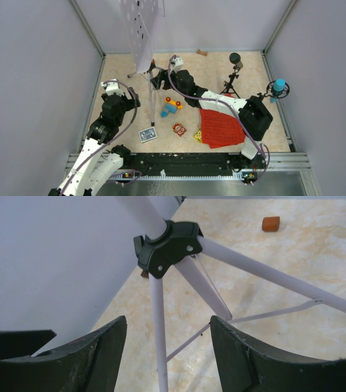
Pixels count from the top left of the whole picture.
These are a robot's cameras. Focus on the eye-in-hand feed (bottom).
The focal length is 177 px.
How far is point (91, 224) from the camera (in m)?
0.507
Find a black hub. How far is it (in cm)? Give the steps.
Pixel: (168, 247)
Edges: (137, 263), (199, 228)
Apparent span = sqrt((199 - 137)^2 + (263 - 228)^2) = 71 px
Real span: about 6.1 cm
Depth = focal length * real span / apparent span = 177 * 6.1 / 71 = 15.2 cm
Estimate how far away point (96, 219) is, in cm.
50.9
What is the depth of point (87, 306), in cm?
58.9
